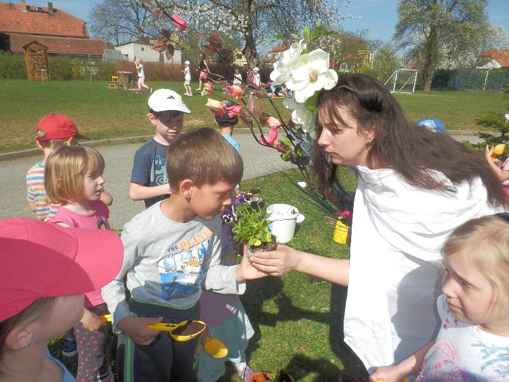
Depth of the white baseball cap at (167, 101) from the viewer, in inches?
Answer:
I'd estimate 81.2in.
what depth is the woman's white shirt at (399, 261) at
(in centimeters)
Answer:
Looks like 135.7cm.
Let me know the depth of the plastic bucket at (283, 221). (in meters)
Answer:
The depth is 2.753m.
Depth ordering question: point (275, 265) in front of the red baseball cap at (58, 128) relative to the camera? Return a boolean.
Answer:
True
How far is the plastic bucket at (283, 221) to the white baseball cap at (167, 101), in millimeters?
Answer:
~1054mm
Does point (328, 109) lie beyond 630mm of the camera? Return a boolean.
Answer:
True
